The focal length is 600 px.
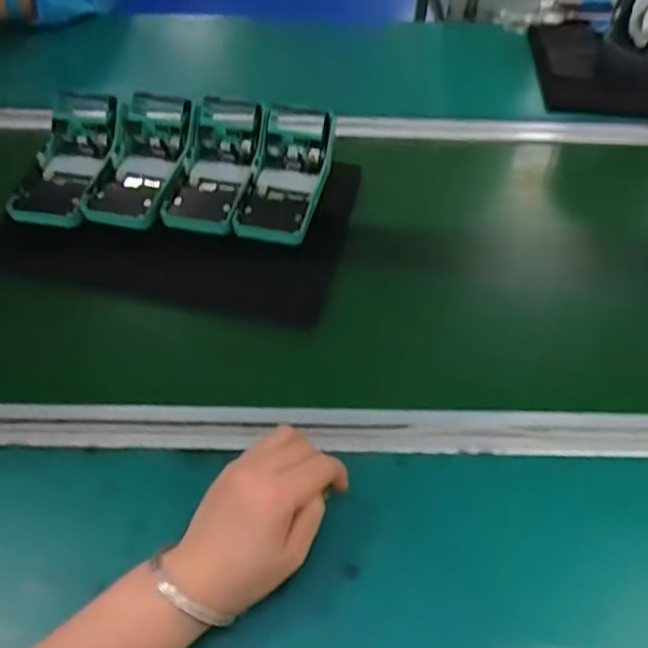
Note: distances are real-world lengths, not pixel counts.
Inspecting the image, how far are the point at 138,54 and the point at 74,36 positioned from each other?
102 millimetres

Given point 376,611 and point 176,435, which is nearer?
point 376,611

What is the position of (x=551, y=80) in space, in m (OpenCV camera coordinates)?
(0.318, -0.340, 0.843)

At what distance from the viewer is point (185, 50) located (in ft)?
3.593

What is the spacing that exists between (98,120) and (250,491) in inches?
20.33

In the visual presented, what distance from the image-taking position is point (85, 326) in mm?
708

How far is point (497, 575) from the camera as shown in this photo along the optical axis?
1.360 feet

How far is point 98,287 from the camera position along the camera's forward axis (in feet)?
2.451

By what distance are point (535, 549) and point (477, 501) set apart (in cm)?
4.9

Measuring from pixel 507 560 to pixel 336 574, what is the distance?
12.2 cm

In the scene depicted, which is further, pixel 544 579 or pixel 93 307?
pixel 93 307

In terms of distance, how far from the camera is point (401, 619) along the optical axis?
39.0 cm

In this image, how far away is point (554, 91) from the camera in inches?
33.27

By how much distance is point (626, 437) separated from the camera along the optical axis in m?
0.485

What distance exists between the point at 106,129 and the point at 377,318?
0.370 m

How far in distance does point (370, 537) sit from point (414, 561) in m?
0.034

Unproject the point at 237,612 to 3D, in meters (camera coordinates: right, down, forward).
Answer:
(-0.052, 0.173, 0.360)

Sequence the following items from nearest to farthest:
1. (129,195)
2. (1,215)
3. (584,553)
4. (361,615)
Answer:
(361,615) < (584,553) < (1,215) < (129,195)

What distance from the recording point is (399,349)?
0.696 meters

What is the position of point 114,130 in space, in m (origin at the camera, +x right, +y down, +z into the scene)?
(-0.235, -0.217, 0.676)

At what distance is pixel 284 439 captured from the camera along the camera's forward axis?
0.403 meters

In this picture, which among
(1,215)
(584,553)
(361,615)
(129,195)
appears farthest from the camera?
(129,195)

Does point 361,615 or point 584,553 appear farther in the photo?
point 584,553
